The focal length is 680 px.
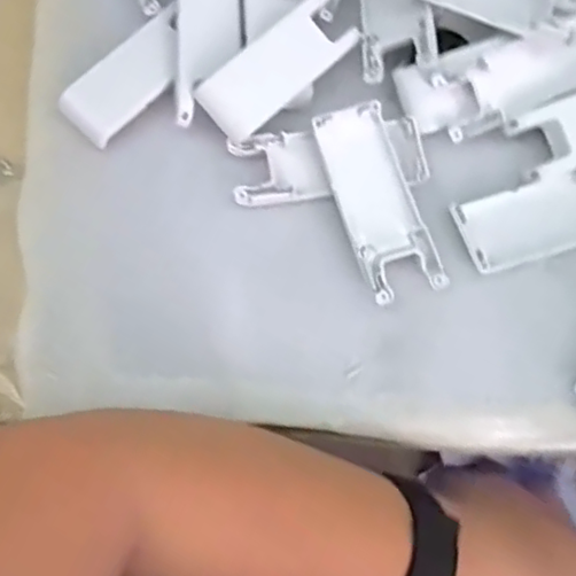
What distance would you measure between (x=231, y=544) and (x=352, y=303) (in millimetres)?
136

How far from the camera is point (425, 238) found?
371 millimetres

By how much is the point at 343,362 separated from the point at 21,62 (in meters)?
0.252

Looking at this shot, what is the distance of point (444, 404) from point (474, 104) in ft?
0.527

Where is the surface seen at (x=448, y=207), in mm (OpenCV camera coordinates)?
(85, -45, 379)

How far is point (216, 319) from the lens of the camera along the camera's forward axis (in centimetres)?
36.9

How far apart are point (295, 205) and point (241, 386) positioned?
0.331ft

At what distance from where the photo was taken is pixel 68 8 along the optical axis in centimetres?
38.1

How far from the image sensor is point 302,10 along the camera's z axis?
0.377 m

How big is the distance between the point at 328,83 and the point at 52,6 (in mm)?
173

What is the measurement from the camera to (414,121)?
384mm

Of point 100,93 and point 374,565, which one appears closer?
point 374,565

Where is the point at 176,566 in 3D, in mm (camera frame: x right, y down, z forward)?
(-48, 115, 296)

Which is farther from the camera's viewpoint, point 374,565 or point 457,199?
point 457,199

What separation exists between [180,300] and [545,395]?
19.1 cm

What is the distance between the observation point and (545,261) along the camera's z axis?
38.4 cm

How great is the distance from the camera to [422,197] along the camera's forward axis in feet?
1.242

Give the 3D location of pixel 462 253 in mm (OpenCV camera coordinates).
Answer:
(91, -20, 375)

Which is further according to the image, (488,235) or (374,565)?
(488,235)

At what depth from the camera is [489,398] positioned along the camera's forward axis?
1.223 ft

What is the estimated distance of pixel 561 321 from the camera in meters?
0.374
